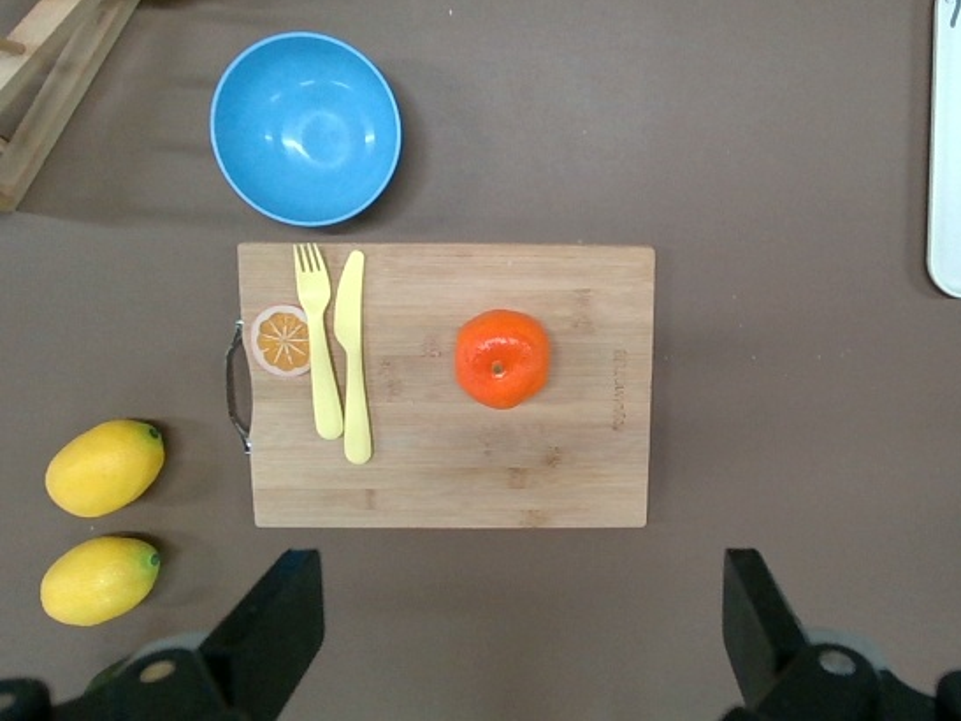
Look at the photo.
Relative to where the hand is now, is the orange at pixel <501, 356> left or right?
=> That's left.
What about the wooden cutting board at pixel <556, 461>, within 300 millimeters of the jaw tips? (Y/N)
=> N
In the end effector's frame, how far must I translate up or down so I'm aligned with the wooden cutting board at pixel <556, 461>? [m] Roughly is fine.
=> Go 0.10 meters down.
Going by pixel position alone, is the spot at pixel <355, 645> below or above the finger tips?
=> In the photo, the spot at pixel <355, 645> is below the finger tips.
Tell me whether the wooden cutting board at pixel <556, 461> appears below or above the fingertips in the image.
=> The wooden cutting board at pixel <556, 461> appears above the fingertips in the image.
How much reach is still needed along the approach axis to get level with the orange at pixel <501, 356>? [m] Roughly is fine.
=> Around 0.33 meters to go.
